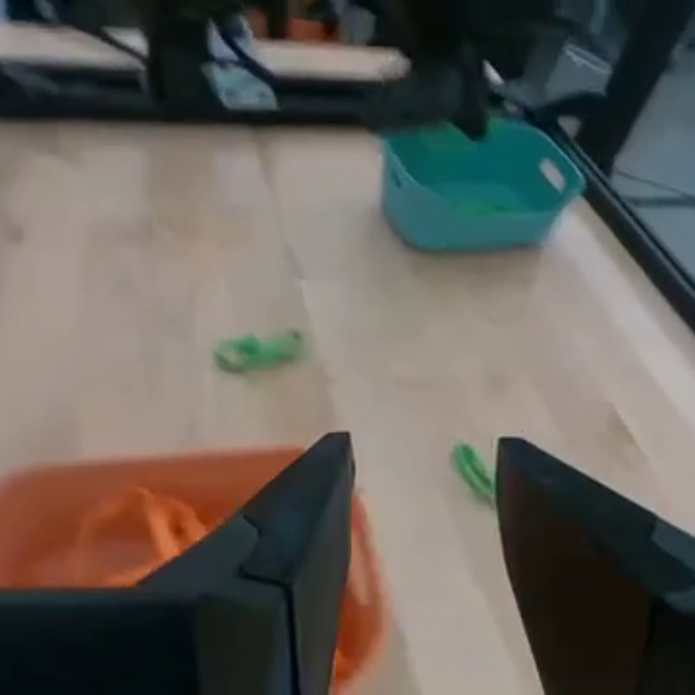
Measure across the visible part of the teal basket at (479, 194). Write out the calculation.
Physical size ≈ 16.3 cm
Edges: (383, 197), (579, 173)
Apparent size = √((579 - 383)² + (197 - 173)²) = 197 px
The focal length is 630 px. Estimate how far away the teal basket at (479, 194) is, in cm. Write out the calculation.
Distance = focal length × physical size / apparent size = 630 × 16.3 / 197 = 52.1 cm
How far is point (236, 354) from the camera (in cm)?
38.7
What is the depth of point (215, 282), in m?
0.429
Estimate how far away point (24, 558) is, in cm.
26.5
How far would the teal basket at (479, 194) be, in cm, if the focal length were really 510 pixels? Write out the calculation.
Distance = focal length × physical size / apparent size = 510 × 16.3 / 197 = 42.2 cm
